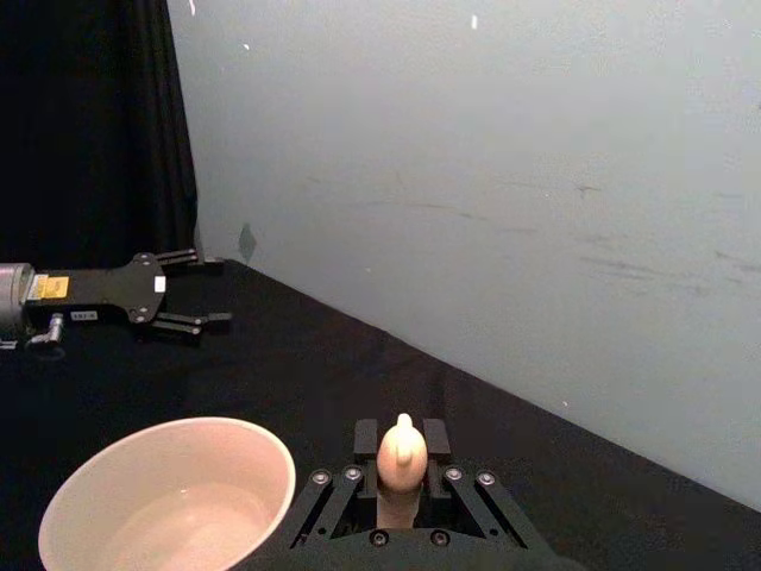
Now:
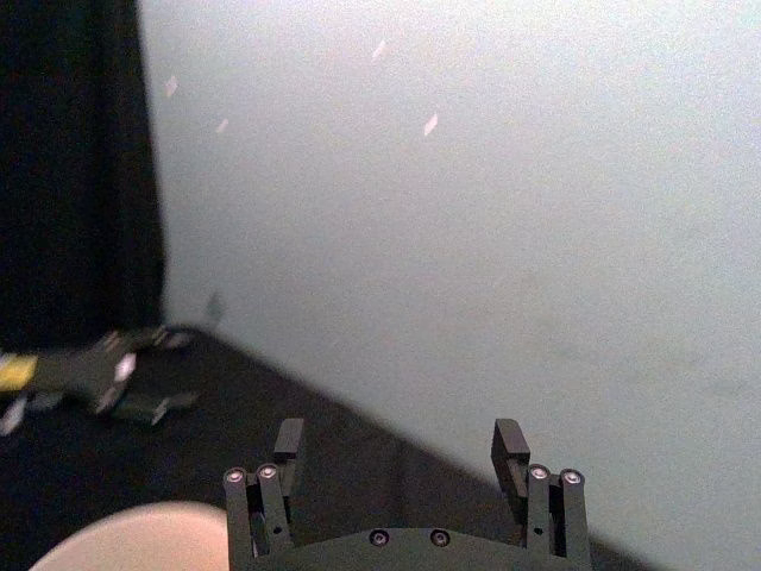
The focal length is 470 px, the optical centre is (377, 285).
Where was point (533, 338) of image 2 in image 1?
[576, 253]
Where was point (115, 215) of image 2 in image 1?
[145, 149]
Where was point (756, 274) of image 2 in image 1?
out of view
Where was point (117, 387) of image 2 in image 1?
[150, 294]
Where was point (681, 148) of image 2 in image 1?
out of view
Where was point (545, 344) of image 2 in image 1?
[589, 259]
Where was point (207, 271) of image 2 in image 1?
[237, 204]
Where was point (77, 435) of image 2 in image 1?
[117, 353]
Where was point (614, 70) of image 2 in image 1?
out of view
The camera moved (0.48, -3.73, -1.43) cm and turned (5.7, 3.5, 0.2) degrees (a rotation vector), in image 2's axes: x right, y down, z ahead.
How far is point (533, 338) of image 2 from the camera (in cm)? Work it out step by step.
Match in image 1: (576, 253)
Lens distortion: small
With the camera's turn undone = (576, 253) rotated by (-5.7, -3.5, -0.2) degrees = (543, 299)
Parallax in y = 299 - 338 = -39 px
Pixels from centre = 299 - 285 = 14 px
Depth = (focal length × move down - pixels from centre × move ahead) / parallax = (470 × (-3.73) - 14 × (-1.43)) / (-39) = (-1753.1 - (-20.02)) / (-39) = -1733.08 / (-39) = 44.4 cm
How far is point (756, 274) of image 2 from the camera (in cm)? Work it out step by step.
Match in image 1: out of view, so can't triangulate
Depth ≈ 31.9 cm
